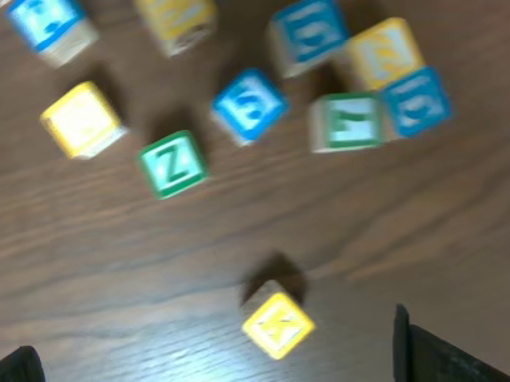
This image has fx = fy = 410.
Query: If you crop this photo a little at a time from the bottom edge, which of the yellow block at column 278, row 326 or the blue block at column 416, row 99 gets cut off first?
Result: the yellow block
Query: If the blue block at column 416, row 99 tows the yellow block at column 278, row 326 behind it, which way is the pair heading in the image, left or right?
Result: right
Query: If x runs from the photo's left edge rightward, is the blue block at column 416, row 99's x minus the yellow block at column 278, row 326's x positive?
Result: yes
